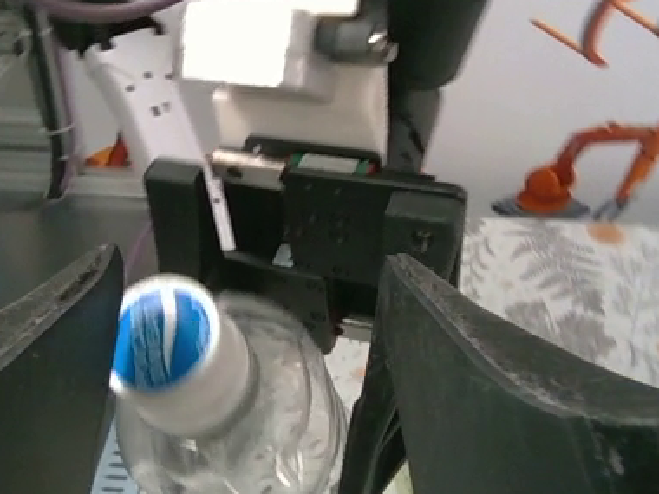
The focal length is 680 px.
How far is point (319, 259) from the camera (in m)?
0.248
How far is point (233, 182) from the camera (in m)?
0.248
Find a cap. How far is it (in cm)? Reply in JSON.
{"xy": [182, 356], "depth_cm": 14.7}
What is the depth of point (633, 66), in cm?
76.1
